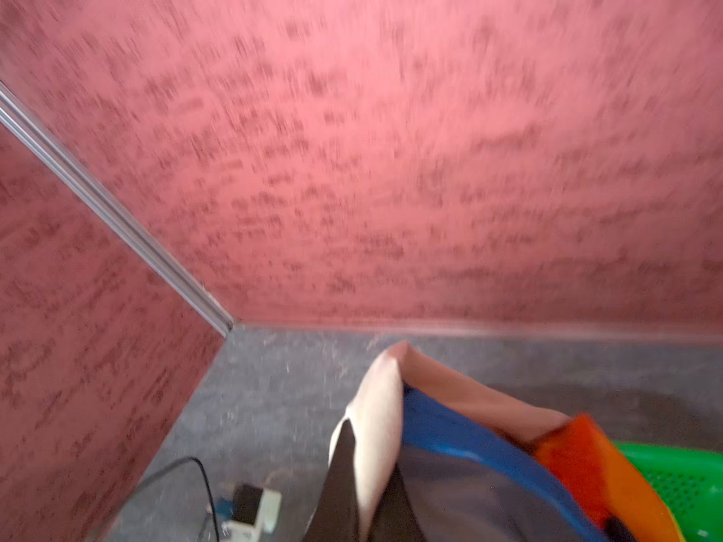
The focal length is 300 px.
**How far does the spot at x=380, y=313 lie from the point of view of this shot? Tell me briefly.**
Roughly 25.0 inches.

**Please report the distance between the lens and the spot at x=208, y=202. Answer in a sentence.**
I'd estimate 21.3 inches.

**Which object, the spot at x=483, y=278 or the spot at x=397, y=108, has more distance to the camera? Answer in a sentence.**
The spot at x=483, y=278 is further.

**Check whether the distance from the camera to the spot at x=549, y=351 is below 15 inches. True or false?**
false

